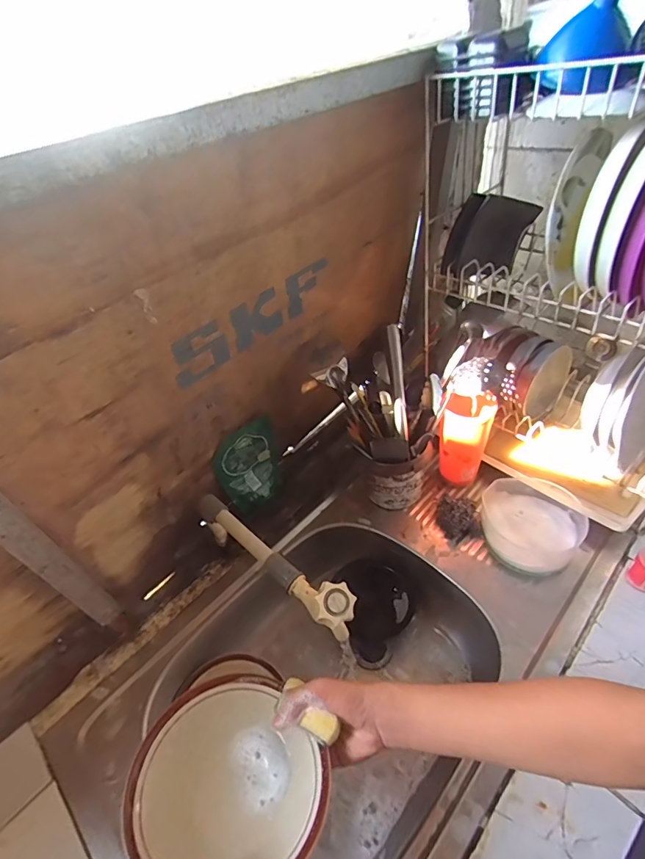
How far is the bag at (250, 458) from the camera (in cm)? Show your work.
Edge pixels: (247, 422), (247, 511)
True span ≈ 15.4 cm
Span in the image = 511 - 422 = 89 px
Focal length ≈ 440 px
Depth = focal length · true span / span in the image = 440 · 15.4 / 89 = 76.1 cm
